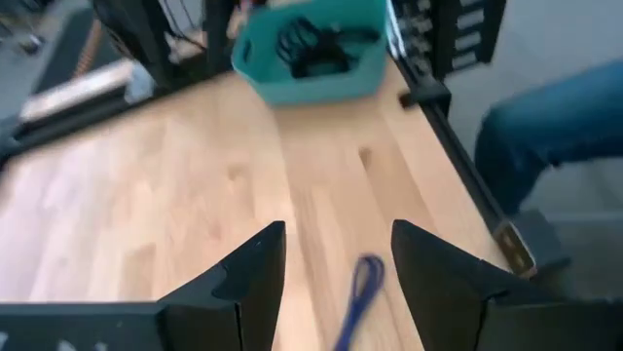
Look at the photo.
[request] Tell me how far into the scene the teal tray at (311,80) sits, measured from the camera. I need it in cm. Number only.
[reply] 40.5
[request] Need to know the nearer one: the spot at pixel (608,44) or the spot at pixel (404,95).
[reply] spot at pixel (404,95)
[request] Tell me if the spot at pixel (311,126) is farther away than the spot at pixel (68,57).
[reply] no
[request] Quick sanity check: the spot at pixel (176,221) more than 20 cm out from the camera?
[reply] yes
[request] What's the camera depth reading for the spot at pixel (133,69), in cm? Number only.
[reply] 58.9
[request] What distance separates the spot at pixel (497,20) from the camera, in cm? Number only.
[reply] 54.6
